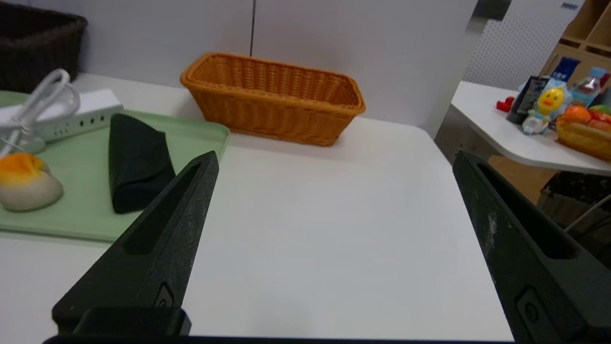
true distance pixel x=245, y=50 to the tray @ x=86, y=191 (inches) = 15
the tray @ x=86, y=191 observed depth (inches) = 14
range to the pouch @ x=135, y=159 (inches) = 14
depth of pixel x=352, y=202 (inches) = 17
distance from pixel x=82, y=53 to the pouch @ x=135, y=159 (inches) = 17
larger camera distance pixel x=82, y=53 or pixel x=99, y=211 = pixel x=82, y=53
